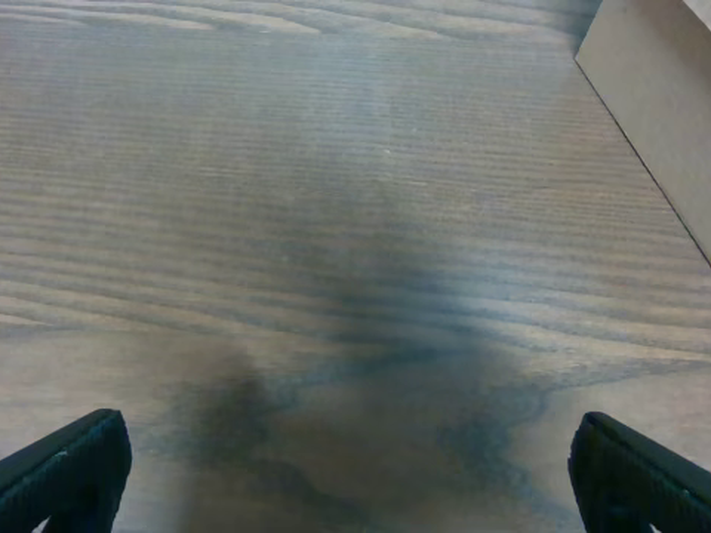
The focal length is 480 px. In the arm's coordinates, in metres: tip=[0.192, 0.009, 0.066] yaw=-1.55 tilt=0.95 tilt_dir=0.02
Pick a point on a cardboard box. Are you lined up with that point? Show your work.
Cardboard box: pixel (699, 65)
Going straight down, the gripper lands at: (340, 475)
Gap right in the picture ≈ 0.140 m
Gap up in the picture ≈ 0.143 m
Picture right, in the arm's axes = (cos(yaw), sin(yaw)) = (cos(-1.55), sin(-1.55)) = (0.021, -1.000)
Picture up, in the arm's axes = (-sin(yaw), cos(yaw)) = (1.000, 0.021)
Move = gap right · picture right + gap up · picture up = 0.140 · (0.021, -1.000) + 0.143 · (1.000, 0.021) = (0.146, -0.137) m
Goal = tip + move = (0.192, 0.009) + (0.146, -0.137) = (0.338, -0.128) m
Distance to move = √(0.146² + (-0.137)²) = 0.200 m
Lined up (within 0.02 m)? 0.200 ≥ 0.02, so no
